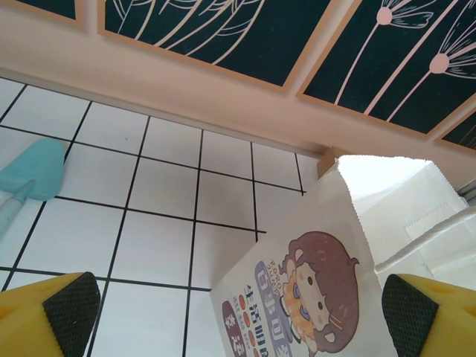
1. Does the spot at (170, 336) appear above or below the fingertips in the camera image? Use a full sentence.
The spot at (170, 336) appears below the fingertips in the camera image.
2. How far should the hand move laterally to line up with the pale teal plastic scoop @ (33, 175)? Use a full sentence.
To line the gripper up with the pale teal plastic scoop @ (33, 175), it needs to move 270 mm to the left.
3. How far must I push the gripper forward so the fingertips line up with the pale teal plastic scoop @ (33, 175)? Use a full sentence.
The pale teal plastic scoop @ (33, 175) lies ahead of the gripper tips, along the gripper axis, by 276 mm.
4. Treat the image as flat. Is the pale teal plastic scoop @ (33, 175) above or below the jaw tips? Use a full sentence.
The pale teal plastic scoop @ (33, 175) appears above the jaw tips in the image.
